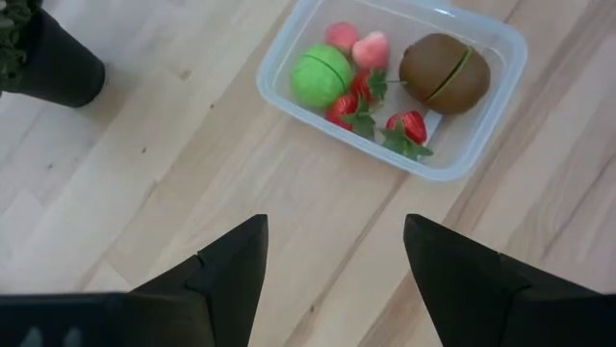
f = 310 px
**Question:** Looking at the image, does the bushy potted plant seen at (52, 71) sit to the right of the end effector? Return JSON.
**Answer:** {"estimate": false}

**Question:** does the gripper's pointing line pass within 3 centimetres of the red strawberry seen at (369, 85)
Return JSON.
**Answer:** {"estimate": false}

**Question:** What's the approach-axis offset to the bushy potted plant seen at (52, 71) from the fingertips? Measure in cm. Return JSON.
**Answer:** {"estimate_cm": 20.1}

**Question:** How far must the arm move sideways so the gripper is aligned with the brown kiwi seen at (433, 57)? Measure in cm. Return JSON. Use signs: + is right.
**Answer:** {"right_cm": 7.8}

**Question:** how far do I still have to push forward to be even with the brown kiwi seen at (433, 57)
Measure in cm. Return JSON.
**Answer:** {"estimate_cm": 14.2}

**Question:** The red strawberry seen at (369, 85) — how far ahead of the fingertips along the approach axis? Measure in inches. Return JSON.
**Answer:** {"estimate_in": 6.7}

